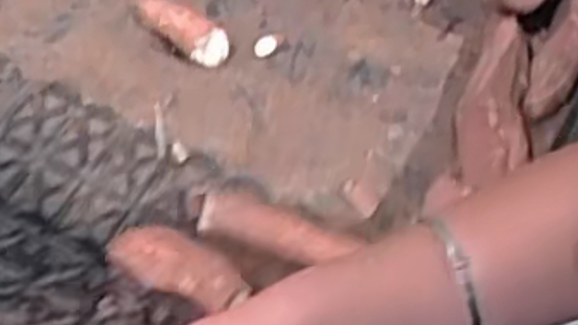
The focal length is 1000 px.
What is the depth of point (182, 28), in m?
0.843
